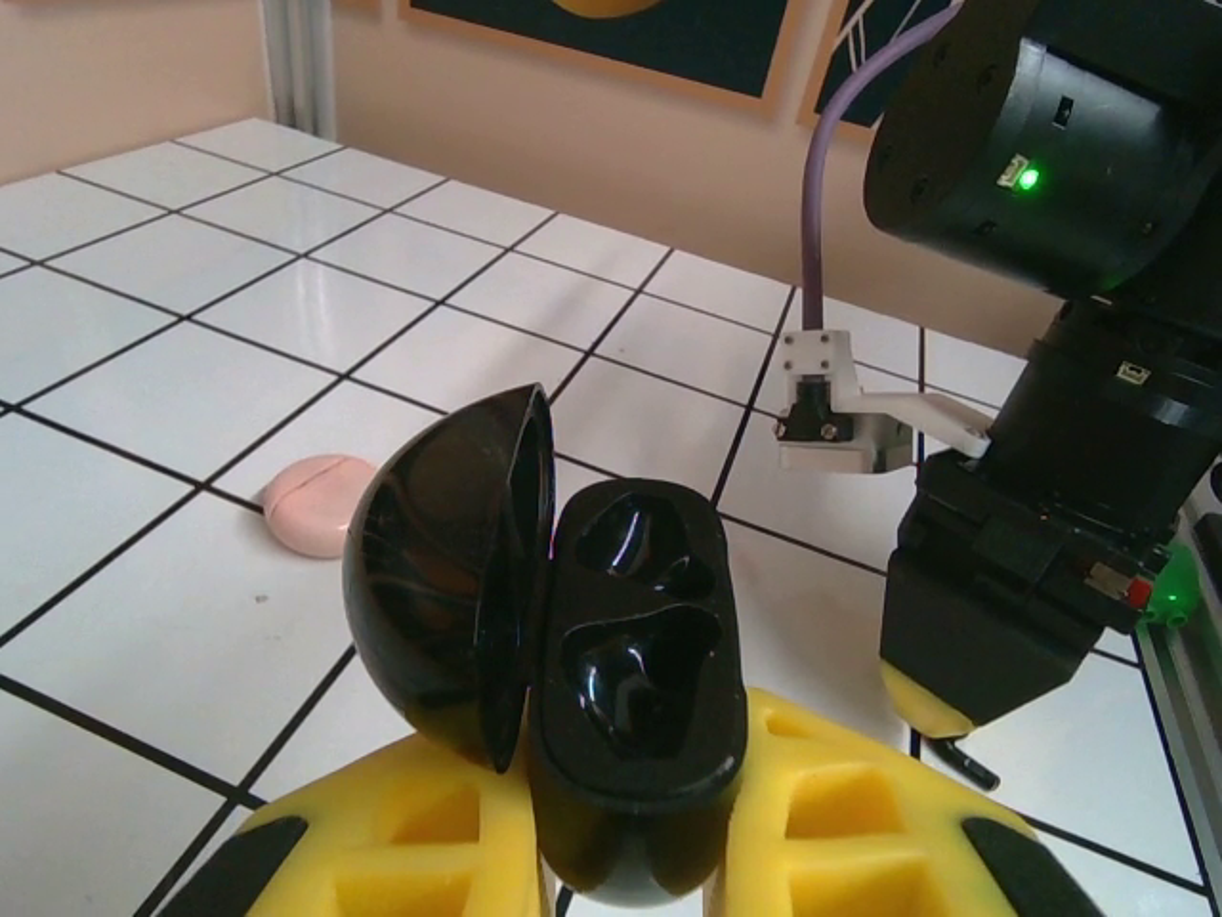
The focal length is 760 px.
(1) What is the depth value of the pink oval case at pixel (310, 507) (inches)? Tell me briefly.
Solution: The depth of the pink oval case at pixel (310, 507) is 11.4 in.
